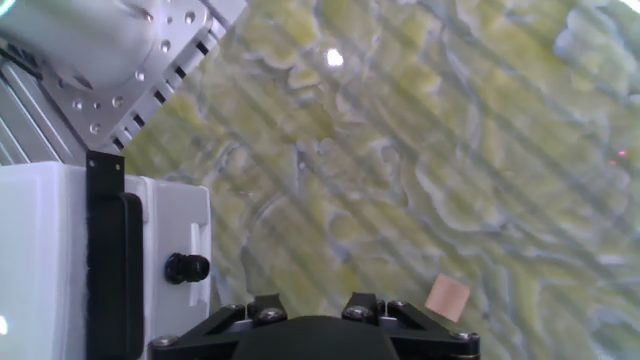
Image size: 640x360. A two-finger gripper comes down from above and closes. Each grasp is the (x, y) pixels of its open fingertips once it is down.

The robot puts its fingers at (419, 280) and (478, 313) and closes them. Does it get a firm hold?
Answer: Yes

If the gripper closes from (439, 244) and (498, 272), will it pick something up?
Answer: No

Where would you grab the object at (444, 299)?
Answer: [[422, 282], [476, 308]]

